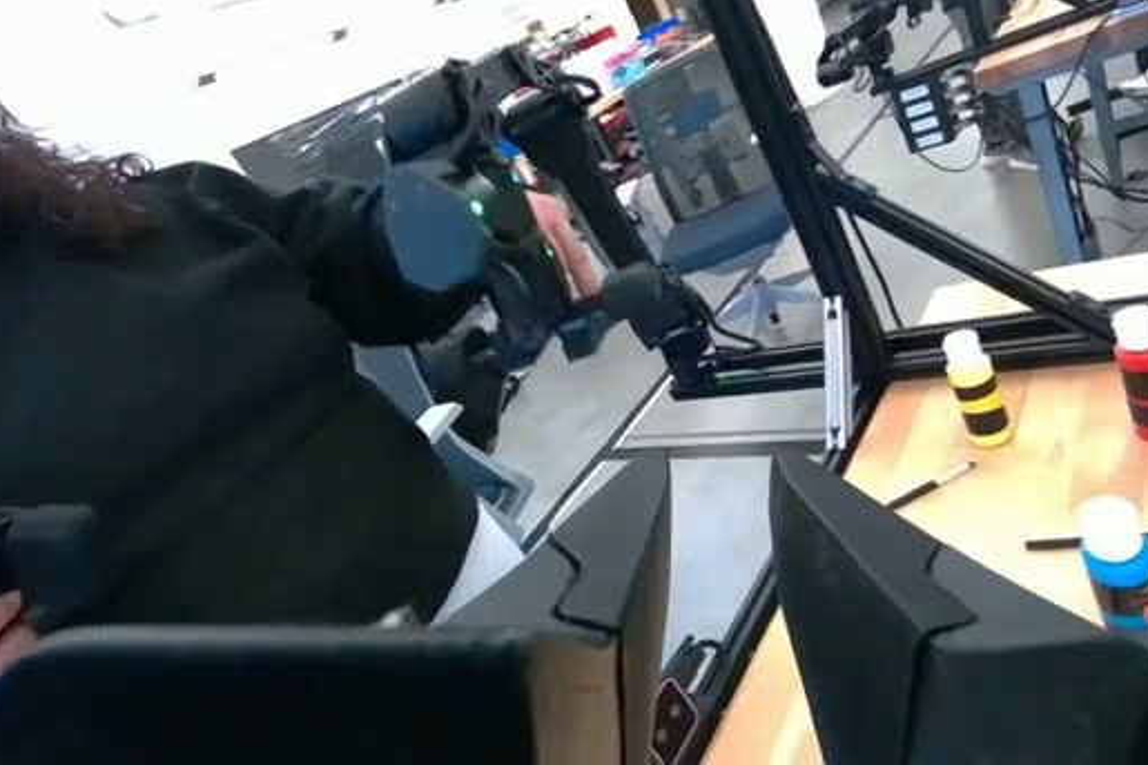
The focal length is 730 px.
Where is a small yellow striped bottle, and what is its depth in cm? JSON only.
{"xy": [970, 375], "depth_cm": 57.3}
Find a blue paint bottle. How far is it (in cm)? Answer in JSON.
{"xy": [1120, 560], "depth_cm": 36.7}
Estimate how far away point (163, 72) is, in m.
3.732
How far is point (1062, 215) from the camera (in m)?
1.749
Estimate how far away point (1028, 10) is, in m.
1.880
